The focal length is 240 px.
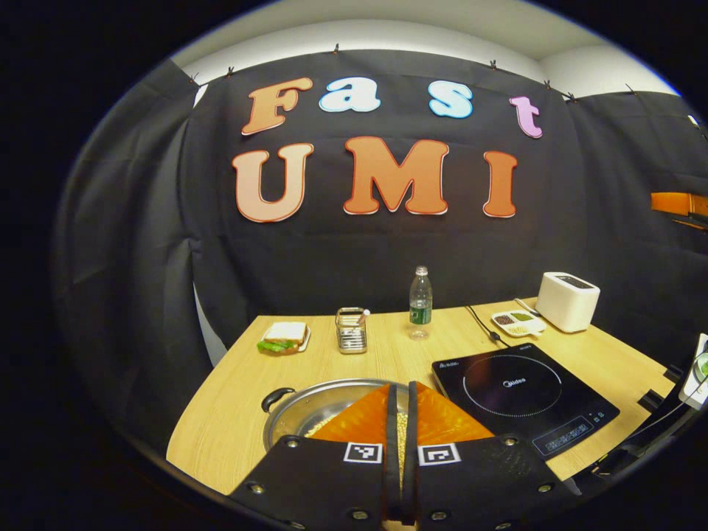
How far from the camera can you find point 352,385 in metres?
0.35

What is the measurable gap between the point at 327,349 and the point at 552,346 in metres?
0.61

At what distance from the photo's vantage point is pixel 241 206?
767mm

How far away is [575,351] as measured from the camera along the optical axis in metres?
0.37

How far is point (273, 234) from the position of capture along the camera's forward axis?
0.80 metres

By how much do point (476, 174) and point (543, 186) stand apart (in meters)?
0.27

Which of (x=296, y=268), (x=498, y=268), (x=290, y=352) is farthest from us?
(x=296, y=268)

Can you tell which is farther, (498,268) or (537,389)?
(498,268)

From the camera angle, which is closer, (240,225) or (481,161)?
(481,161)

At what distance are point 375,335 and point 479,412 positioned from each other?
1.302ft

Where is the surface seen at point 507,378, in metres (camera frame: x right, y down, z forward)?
(0.273, 0.244, 0.322)

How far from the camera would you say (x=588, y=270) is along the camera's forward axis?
0.58 metres

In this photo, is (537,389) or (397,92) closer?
(537,389)

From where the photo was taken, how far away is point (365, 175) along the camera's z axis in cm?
73.5

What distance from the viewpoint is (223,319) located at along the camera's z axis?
0.83 meters

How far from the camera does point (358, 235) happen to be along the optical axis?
2.588ft

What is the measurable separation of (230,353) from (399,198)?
2.428ft

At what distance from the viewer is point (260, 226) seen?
79.4 cm

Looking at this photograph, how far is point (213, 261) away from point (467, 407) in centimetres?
93.2

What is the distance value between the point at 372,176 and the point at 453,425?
779 millimetres

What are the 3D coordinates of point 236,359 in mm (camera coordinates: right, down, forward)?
(-321, 270, 520)

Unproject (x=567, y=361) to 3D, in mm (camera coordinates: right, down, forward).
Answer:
(500, 269, 346)

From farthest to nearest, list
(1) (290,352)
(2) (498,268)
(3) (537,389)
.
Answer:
(2) (498,268), (1) (290,352), (3) (537,389)
